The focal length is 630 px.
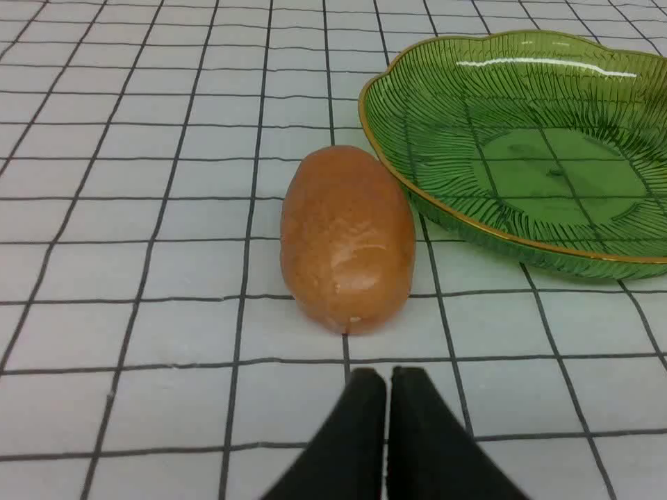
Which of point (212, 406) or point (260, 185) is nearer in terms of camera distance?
point (212, 406)

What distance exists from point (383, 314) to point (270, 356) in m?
0.054

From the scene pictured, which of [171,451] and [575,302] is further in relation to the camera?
[575,302]

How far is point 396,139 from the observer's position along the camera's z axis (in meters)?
0.396

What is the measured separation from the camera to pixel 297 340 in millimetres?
285

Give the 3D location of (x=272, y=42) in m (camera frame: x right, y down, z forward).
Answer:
(-0.050, -0.169, 0.519)

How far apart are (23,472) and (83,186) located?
17.7 centimetres

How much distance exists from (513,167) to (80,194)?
0.257 meters

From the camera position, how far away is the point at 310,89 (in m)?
0.462

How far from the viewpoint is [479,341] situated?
0.939ft

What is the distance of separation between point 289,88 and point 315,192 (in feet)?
0.699

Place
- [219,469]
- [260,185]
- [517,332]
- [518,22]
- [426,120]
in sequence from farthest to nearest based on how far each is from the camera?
[518,22]
[426,120]
[260,185]
[517,332]
[219,469]

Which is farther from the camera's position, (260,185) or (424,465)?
(260,185)

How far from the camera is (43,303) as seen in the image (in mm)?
300

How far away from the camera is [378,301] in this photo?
25.6 centimetres

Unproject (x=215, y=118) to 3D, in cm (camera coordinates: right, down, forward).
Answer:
(-7.9, -8.8, 42.8)

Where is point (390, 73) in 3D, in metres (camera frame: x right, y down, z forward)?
(0.037, -0.114, 0.405)

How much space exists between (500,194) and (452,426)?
11.74 inches

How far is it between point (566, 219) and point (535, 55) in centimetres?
14.5

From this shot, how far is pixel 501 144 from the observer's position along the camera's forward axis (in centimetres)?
41.1

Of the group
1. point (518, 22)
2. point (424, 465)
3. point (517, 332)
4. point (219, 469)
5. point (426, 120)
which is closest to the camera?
point (424, 465)

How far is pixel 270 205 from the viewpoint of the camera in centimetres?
35.8

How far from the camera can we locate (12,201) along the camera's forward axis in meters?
0.356
